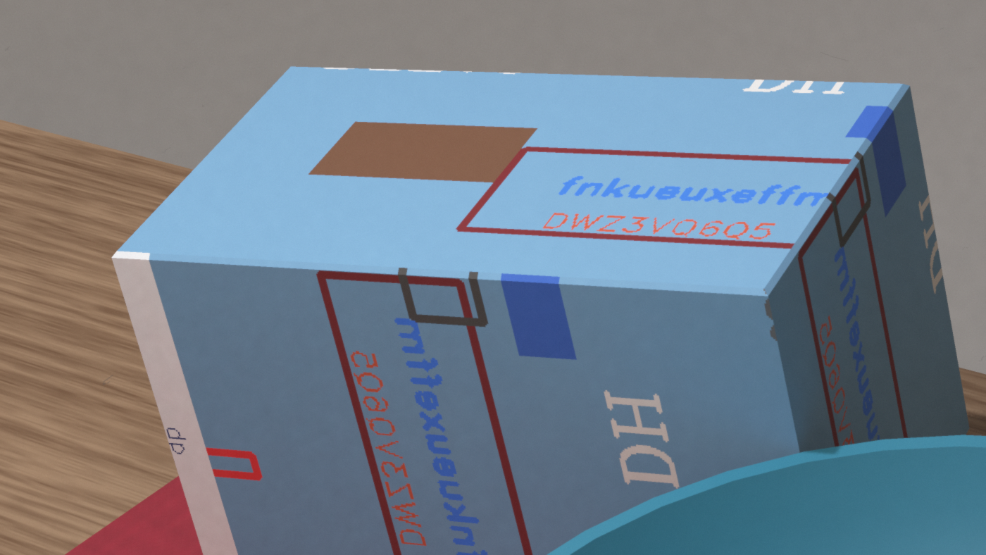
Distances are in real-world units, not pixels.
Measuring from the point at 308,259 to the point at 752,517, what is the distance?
0.274ft

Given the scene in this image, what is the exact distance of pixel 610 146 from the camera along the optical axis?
22.74 inches

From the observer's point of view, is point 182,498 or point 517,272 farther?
point 182,498

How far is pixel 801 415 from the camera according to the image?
21.36 inches

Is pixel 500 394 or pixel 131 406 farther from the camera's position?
pixel 131 406

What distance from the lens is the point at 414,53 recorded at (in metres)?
2.739

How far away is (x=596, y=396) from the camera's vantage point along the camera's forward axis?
21.81 inches

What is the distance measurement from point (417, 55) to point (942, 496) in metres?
2.211

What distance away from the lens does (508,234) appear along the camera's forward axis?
0.560 m

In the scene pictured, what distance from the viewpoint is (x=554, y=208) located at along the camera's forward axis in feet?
1.850

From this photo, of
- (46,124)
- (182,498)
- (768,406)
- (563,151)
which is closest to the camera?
(768,406)

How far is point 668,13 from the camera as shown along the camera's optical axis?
2.704 metres

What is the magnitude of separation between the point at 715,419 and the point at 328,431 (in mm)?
72

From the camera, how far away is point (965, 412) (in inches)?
23.88

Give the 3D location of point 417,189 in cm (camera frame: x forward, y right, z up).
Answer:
(57.9, -1.2, 1.4)

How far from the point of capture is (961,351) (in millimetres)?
2213

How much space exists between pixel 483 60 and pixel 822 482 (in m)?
2.172

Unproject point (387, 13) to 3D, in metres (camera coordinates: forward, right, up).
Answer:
(2.811, -0.083, 0.209)

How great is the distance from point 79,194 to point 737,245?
256 millimetres

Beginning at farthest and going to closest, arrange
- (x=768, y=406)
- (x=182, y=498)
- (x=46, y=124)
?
(x=46, y=124) → (x=182, y=498) → (x=768, y=406)

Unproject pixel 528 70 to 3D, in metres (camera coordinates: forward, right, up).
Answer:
(2.673, 0.027, 0.156)

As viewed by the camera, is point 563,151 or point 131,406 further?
point 131,406
